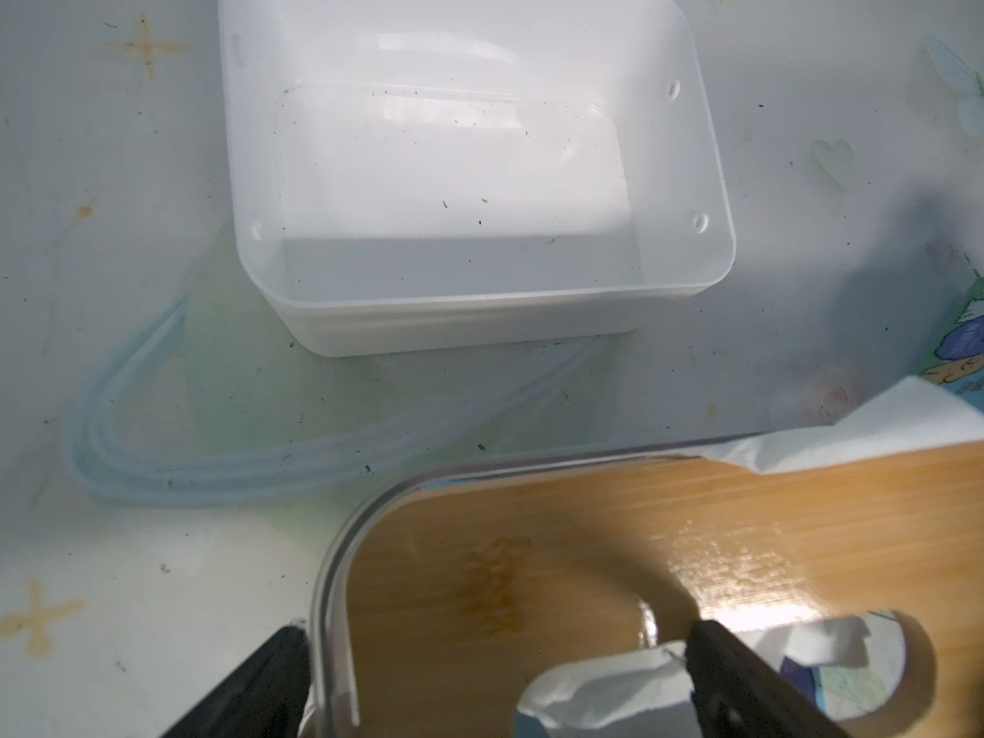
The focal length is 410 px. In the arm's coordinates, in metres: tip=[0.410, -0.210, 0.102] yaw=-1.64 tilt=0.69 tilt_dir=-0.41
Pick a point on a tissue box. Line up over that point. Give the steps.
Tissue box: at (960, 365)
Spot straight below the gripper: (498, 629)
Offset right in the image ≈ 0.295 m
Offset up in the image ≈ 0.092 m
Image right, in the arm's axes = (cos(yaw), sin(yaw)) = (cos(-1.64), sin(-1.64)) = (-0.069, -0.998)
Image up, in the arm's axes = (-sin(yaw), cos(yaw)) = (0.998, -0.069)
Move = offset right × image right + offset up × image up = 0.295 × (-0.069, -0.998) + 0.092 × (0.998, -0.069) = (0.071, -0.301) m
New position = tip + move = (0.410, -0.210) + (0.071, -0.301) = (0.481, -0.511) m
Distance to move = √(0.071² + (-0.301)²) = 0.309 m
Already lined up (within 0.02 m)? 0.309 ≥ 0.02, so no
